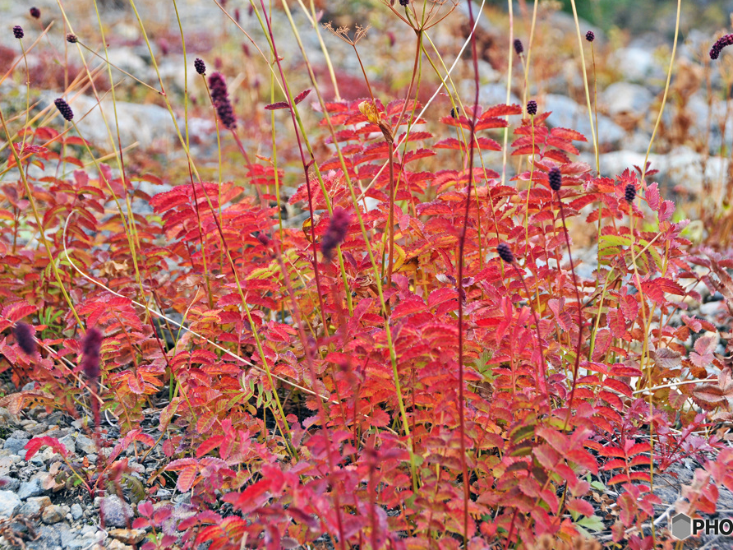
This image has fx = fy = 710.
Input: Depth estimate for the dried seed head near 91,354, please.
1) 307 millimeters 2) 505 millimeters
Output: 1
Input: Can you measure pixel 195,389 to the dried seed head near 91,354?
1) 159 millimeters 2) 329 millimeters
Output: 1
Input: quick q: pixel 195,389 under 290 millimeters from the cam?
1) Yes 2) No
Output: 2
